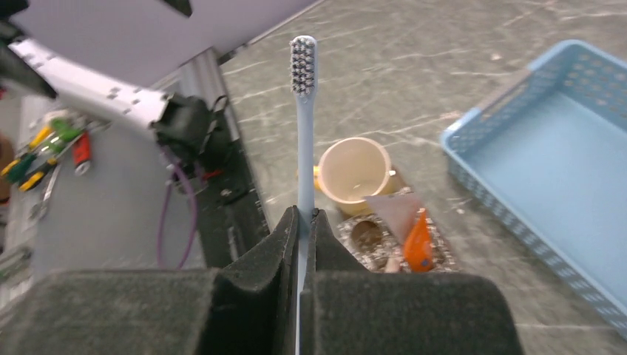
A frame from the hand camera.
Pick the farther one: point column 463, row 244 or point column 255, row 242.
point column 255, row 242
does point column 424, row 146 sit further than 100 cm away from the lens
No.
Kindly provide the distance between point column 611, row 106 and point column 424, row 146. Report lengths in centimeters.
22.7
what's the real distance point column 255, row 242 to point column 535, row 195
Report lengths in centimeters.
39.6
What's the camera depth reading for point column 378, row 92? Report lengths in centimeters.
54.3
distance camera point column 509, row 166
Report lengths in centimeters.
42.7
